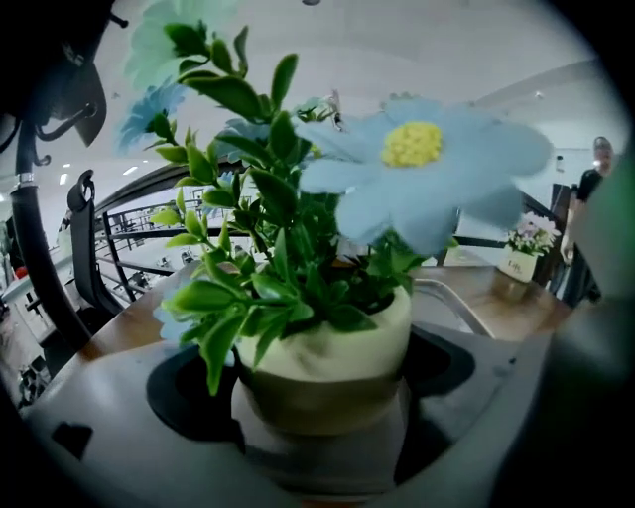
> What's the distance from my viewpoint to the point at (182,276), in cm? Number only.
23.2
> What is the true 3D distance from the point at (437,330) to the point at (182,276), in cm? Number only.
40.8
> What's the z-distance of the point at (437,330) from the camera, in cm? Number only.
12.3
